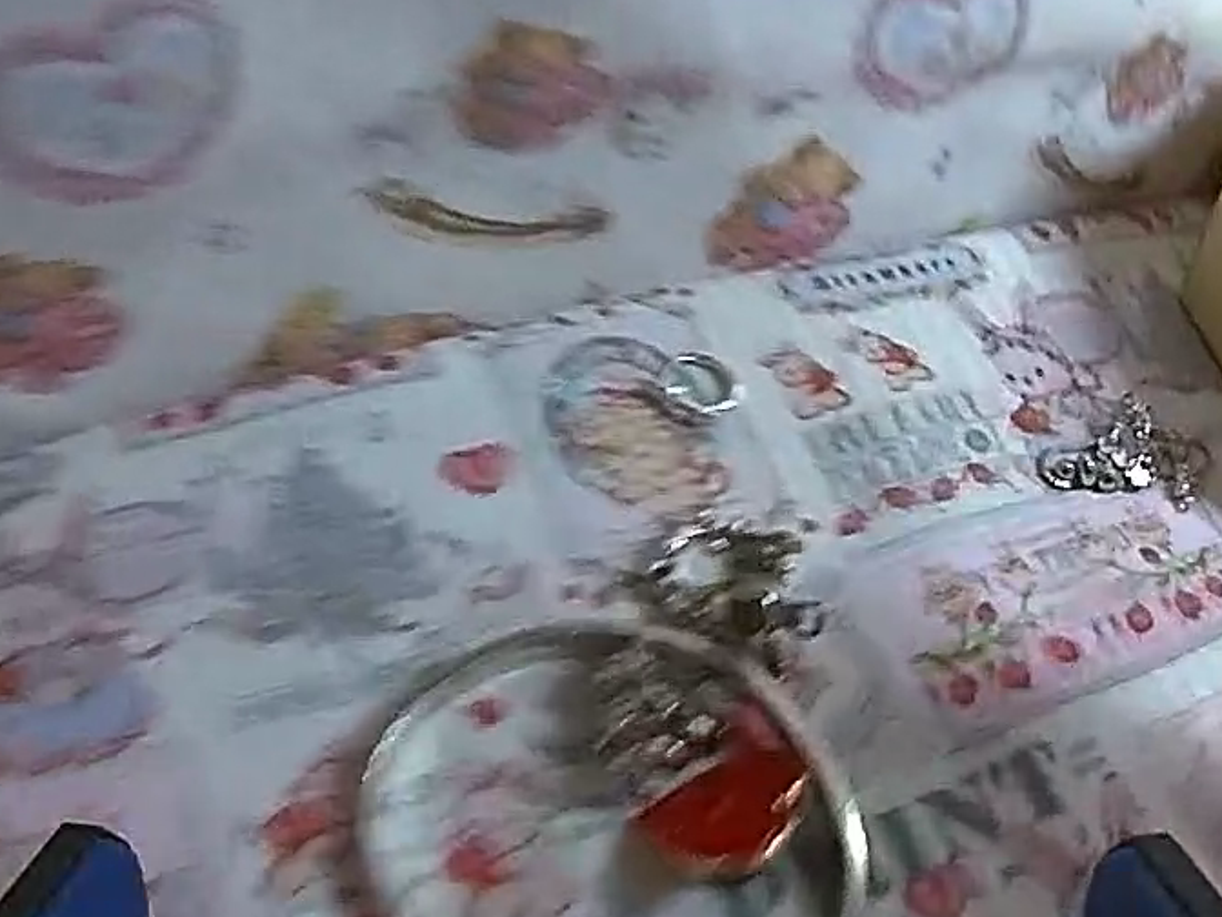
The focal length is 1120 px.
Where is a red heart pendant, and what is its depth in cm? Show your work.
Pixel: (728, 814)
Endpoints: (702, 770), (765, 866)
Size in the image = √((765 − 702)² + (866 − 770)²) = 115 px
True size ≈ 1.6 cm
Distance from the camera = focal length × true size ÷ size in the image = 1120 × 1.6 ÷ 115 = 15.6 cm
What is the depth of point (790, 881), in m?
0.143
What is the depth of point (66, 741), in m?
0.144
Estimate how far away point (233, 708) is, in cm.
15.0
